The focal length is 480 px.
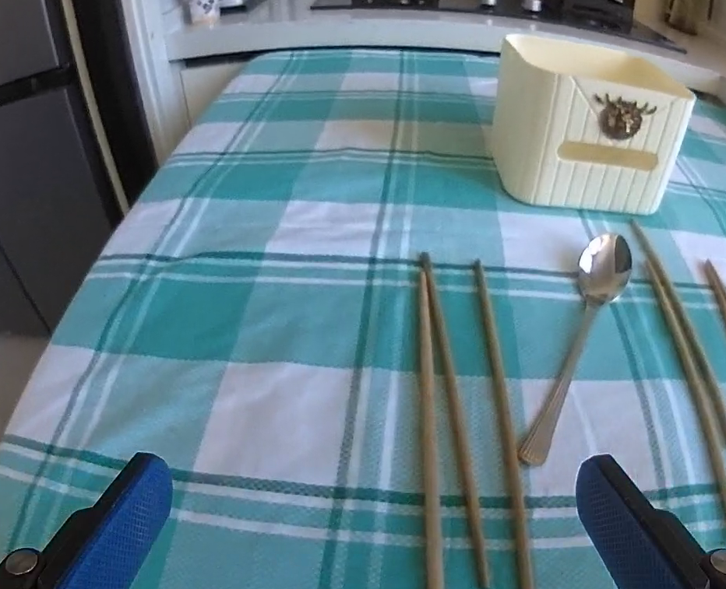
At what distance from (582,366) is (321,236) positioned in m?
0.21

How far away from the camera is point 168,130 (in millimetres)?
805

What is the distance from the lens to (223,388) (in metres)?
0.27

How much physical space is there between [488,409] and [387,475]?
2.73 inches

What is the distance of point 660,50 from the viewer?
0.71 metres

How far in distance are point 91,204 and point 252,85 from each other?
20.15 inches

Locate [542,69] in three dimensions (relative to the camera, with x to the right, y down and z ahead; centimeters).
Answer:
(13.4, -17.2, 31.9)

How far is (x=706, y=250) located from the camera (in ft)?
1.18

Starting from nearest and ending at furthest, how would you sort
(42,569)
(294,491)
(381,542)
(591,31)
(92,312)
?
(42,569) → (381,542) → (294,491) → (92,312) → (591,31)

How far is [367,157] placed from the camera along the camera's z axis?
0.46 meters

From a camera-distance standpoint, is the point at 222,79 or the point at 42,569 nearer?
the point at 42,569

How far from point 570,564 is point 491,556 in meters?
0.04

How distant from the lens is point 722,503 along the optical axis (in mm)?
197

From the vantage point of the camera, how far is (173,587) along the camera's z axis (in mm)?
184

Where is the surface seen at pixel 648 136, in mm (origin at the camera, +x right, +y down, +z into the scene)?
(237, -136, 336)

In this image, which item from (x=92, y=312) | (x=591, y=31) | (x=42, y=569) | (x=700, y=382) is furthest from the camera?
(x=591, y=31)

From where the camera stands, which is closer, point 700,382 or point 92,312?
point 700,382

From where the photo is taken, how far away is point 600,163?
1.192 ft

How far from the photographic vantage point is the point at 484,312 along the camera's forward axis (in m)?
0.31

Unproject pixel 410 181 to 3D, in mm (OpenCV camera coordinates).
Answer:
(43, -102, 426)

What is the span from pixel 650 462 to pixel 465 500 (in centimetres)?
11.1

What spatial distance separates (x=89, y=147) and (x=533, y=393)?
910 millimetres

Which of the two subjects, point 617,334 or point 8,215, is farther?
point 8,215
